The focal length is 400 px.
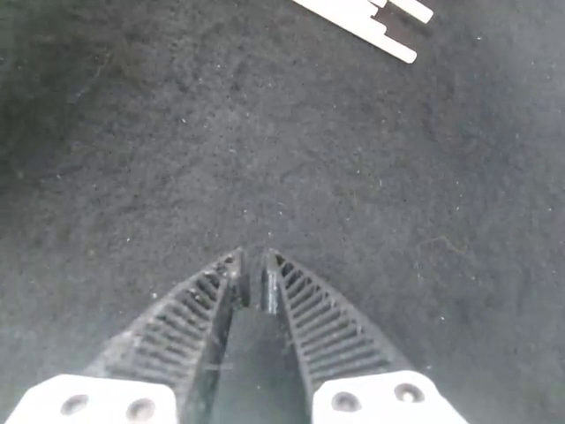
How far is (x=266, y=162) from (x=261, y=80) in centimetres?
3.8

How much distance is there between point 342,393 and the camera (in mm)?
76

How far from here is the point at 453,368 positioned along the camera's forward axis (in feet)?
0.54

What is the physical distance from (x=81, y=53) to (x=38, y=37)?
0.02 meters

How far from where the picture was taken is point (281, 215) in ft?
0.54

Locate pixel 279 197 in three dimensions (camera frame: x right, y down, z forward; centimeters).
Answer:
(0.1, -0.4, 16.6)

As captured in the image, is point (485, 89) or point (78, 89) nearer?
point (78, 89)

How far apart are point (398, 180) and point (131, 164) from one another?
0.11 metres

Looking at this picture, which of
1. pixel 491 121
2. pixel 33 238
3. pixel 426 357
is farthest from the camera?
pixel 491 121

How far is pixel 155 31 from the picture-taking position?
0.558ft

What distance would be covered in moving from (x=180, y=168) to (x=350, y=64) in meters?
0.09

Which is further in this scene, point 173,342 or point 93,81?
point 93,81

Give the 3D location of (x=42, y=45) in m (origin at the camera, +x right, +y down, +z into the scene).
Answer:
(-0.093, -0.064, 0.159)

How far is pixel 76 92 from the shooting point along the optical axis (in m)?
0.16

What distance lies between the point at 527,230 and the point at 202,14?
6.99 inches

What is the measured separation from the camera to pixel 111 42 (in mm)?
165

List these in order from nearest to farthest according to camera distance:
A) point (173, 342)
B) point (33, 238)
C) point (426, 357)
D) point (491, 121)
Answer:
point (173, 342), point (33, 238), point (426, 357), point (491, 121)

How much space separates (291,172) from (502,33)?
143 mm

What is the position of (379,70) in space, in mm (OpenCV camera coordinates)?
(48, -64, 190)

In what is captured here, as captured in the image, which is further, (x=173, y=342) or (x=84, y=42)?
(x=84, y=42)

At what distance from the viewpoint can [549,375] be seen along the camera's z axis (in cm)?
17.4

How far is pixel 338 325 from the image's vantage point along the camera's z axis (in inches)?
3.83

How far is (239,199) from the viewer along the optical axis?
0.531 ft
